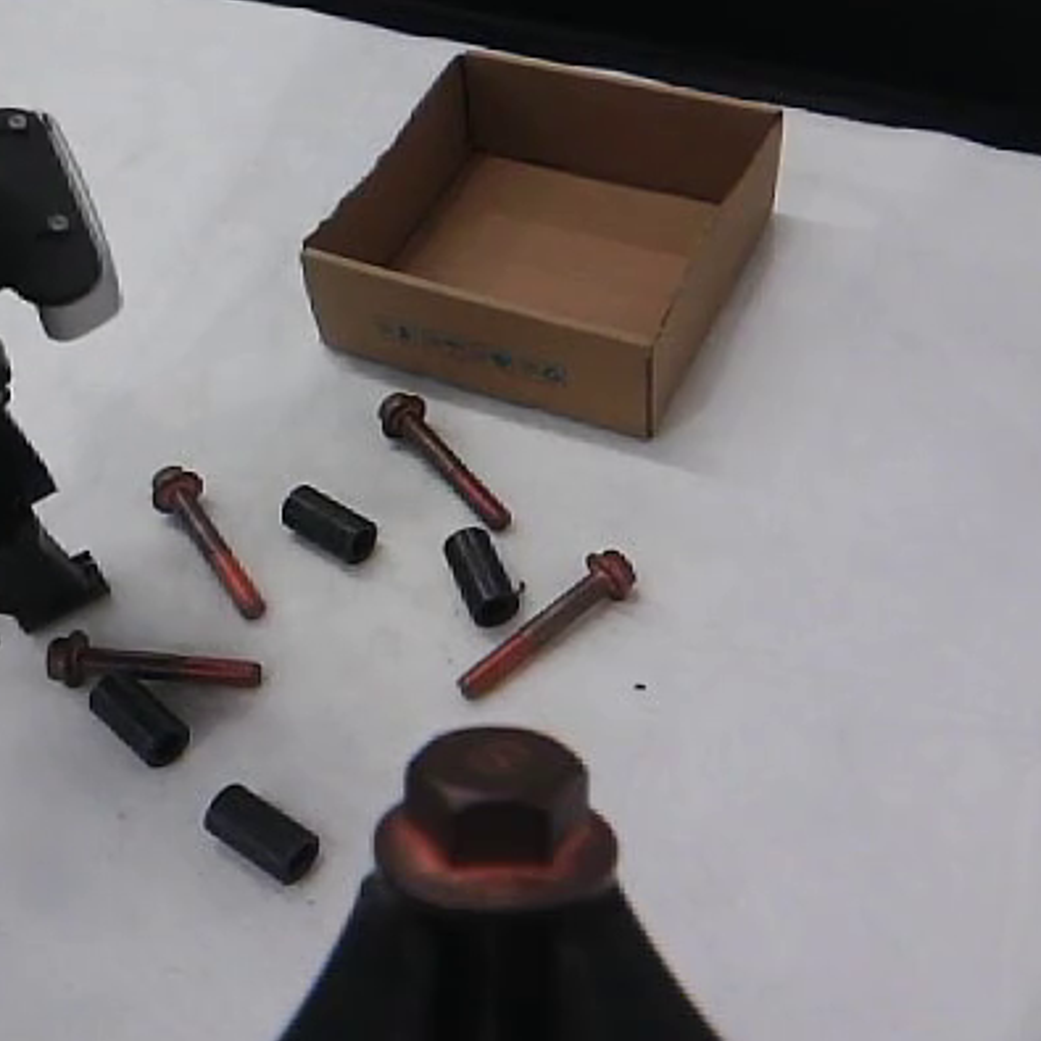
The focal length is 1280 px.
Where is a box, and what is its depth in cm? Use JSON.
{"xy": [549, 238], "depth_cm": 56.0}
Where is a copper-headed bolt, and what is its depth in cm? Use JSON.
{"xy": [180, 488], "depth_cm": 48.7}
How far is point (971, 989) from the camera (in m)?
0.365
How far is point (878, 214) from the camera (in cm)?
54.9
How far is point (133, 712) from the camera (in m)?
0.429
